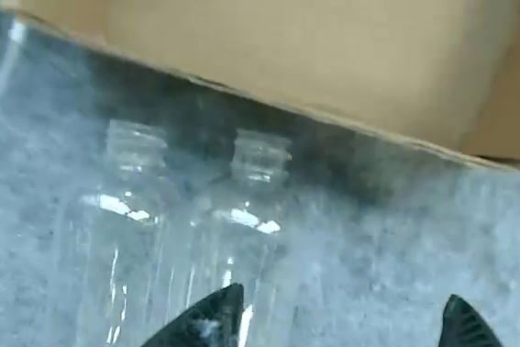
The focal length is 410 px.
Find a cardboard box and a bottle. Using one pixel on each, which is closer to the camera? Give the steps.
Cardboard box: pixel (458, 80), depth ≈ 14.2 cm
Bottle: pixel (107, 302), depth ≈ 16.8 cm
Comparison: 14.2 < 16.8
Closer to the camera: cardboard box
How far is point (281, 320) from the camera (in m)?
0.162
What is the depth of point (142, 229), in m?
0.162
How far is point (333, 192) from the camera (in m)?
0.153
